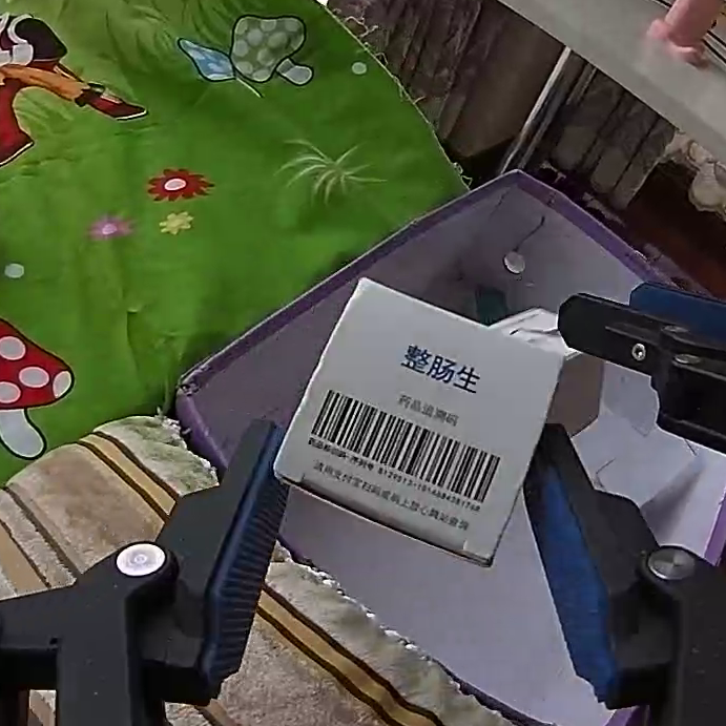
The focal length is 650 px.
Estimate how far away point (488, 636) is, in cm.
30.2
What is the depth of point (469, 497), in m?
0.098
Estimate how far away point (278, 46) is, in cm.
42.6
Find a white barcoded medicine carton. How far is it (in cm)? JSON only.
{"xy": [418, 418], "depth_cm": 10.0}
